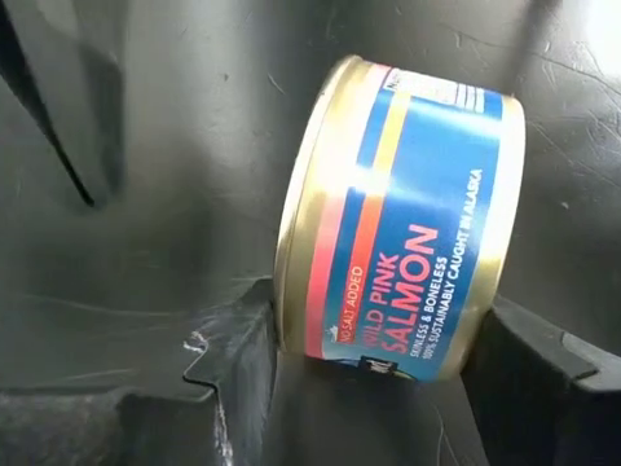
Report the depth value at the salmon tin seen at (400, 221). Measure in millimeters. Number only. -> 80
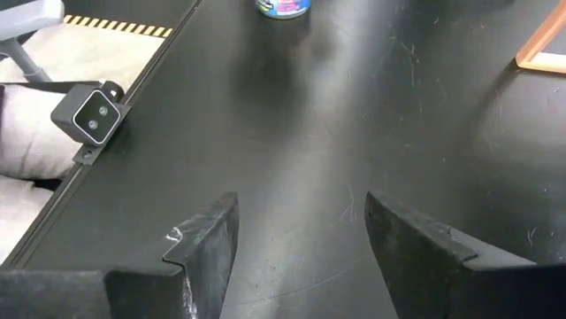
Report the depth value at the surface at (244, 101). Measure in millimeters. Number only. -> 333
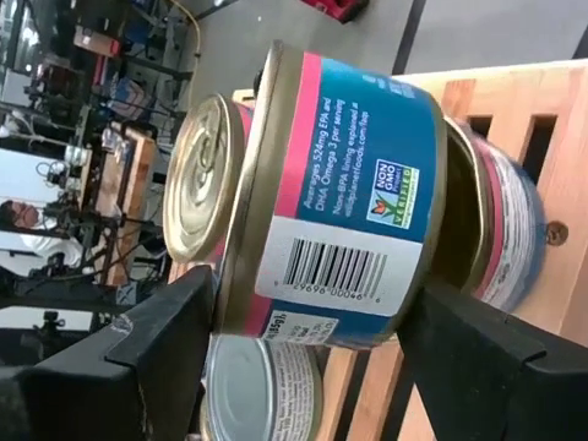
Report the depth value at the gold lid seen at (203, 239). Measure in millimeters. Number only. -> 177
